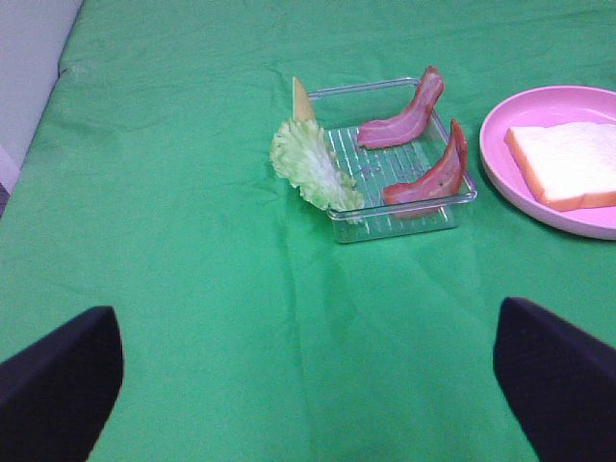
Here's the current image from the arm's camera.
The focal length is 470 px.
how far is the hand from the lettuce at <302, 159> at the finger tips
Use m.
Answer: About 0.326 m.
